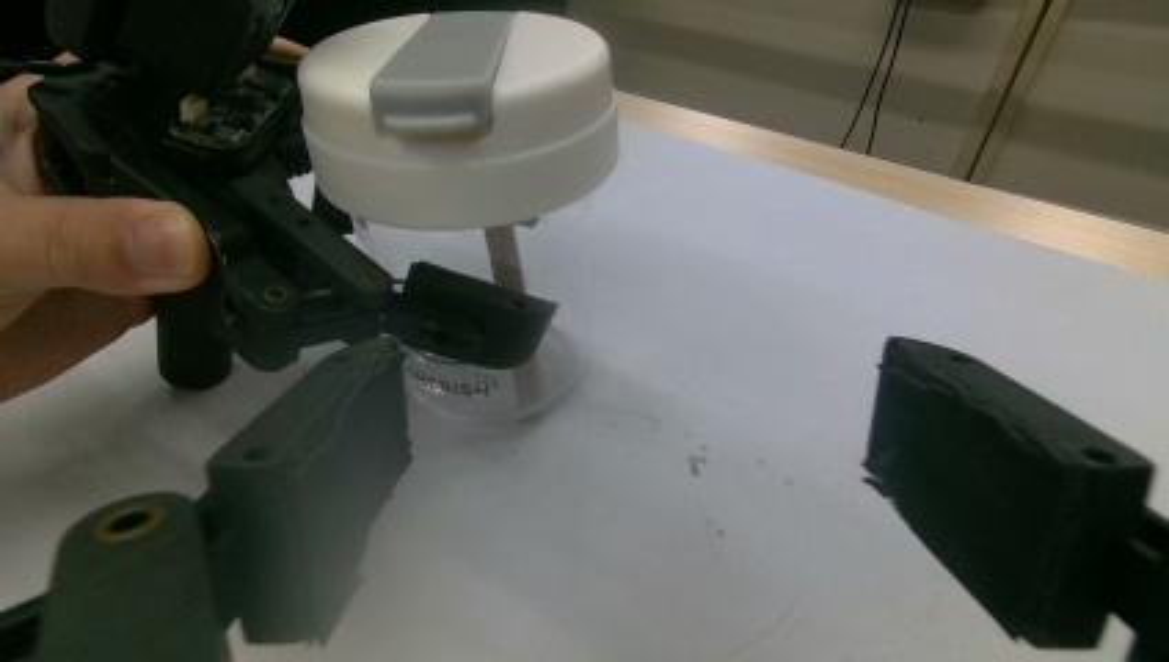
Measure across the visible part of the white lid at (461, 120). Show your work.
True span ≈ 7.3 cm
Edge pixels: (303, 127), (612, 114)
Span in pixels = √((612 − 303)² + (127 − 114)²) = 309 px
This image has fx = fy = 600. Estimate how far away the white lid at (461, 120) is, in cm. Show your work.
Depth = focal length × true span / span in pixels = 600 × 7.3 / 309 = 14.2 cm
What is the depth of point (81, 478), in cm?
18.6
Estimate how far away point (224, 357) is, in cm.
21.3
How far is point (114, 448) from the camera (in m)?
0.196
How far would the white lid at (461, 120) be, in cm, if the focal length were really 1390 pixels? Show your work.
Depth = focal length × true span / span in pixels = 1390 × 7.3 / 309 = 32.8 cm
